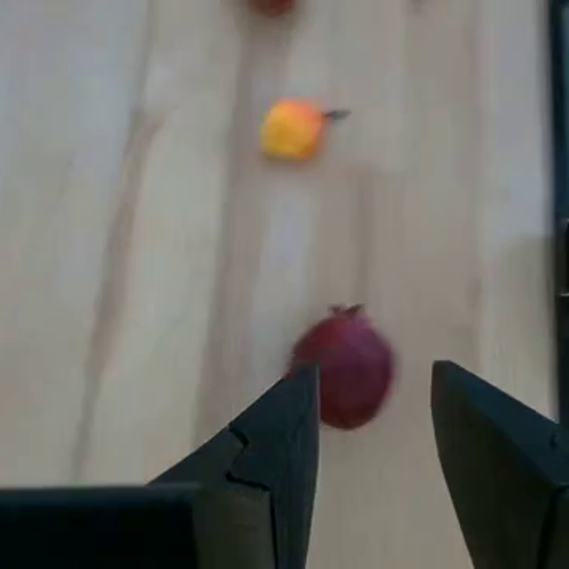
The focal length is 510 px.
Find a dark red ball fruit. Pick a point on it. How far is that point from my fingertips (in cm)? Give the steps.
Where the fingertips would meet: pixel (372, 379), depth ≈ 11.0 cm
Dark red ball fruit: pixel (343, 345), depth ≈ 21.1 cm
Forward = object depth - fingertip depth = 21.1 - 11.0 = 10.1 cm
Right of the fingertips ≈ -0.2 cm
Down from the fingertips ≈ 0.4 cm
Straight-line distance = √(forward² + right² + down²) = √(10.1² + (-0.2)² + 0.4²) = 10.1 cm
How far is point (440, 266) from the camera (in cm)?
27.2
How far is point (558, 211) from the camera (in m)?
0.299
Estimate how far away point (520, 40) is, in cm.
31.8
